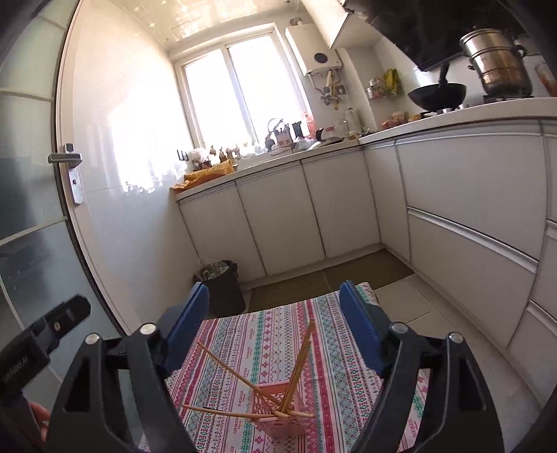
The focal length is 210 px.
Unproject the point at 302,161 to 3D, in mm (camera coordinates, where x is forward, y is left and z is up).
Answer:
(1200, -163, 404)

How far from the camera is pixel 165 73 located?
52.88 inches

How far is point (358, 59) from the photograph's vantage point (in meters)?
1.19

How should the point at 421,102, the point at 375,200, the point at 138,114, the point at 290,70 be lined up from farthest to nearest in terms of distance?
the point at 290,70 → the point at 375,200 → the point at 138,114 → the point at 421,102

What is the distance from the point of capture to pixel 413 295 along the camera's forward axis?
2.825 ft

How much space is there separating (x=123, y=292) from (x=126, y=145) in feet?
2.33

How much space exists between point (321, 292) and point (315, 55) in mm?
1811

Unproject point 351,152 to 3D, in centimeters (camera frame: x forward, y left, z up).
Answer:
(117.9, -46.6, 47.4)

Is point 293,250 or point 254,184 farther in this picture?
point 293,250

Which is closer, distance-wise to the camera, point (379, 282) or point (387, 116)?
point (379, 282)

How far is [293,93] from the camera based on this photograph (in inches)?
65.30

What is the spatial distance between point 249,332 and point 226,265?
2.510 feet

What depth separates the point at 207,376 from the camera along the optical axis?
426 mm

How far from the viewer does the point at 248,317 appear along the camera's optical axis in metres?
0.63

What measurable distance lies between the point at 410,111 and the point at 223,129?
1598 millimetres

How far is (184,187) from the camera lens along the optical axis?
1.23 m

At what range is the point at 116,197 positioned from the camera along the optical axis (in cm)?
68.1
